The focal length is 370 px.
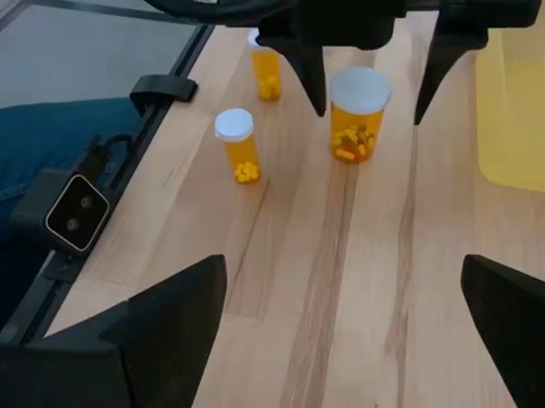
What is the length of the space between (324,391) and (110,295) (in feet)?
0.52

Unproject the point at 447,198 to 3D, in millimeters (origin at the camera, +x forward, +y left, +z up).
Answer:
(281, -140, 4)

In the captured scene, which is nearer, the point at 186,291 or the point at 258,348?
the point at 186,291

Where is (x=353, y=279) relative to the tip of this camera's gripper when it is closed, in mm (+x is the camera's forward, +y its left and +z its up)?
(147, -36, -34)

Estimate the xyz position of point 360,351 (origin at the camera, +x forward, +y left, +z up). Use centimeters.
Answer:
(22.9, -5.6, -9.4)

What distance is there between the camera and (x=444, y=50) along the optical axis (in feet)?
0.66

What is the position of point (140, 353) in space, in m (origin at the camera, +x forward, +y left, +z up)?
(0.065, 0.023, -0.026)

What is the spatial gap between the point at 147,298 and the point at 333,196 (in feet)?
0.74

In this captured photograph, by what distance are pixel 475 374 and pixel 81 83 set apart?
1.83m

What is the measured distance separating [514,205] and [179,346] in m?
0.29

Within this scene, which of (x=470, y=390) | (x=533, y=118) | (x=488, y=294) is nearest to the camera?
(x=488, y=294)

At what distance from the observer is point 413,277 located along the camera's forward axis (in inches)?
9.87

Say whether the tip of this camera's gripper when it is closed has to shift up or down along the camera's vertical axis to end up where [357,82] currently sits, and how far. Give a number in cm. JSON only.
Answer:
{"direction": "up", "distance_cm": 10.7}

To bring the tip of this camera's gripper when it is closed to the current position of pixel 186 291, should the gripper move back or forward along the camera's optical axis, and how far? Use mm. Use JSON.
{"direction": "back", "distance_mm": 25}

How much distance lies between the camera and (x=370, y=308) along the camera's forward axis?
24.2 cm

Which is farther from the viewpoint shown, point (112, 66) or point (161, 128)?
point (112, 66)

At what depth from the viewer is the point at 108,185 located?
1.021 ft

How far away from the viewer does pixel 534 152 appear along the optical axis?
0.24 m

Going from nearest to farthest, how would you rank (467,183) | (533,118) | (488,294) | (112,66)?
(488,294) < (467,183) < (533,118) < (112,66)

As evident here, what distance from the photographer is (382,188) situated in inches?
11.45

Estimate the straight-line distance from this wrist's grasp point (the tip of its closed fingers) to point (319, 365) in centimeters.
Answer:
14.6

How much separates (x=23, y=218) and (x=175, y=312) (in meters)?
0.21

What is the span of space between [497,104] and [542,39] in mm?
147

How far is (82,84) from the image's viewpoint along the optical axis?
5.407ft

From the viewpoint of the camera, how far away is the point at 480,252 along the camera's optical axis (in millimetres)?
255

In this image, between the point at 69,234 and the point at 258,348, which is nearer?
the point at 258,348

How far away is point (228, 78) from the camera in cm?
37.4
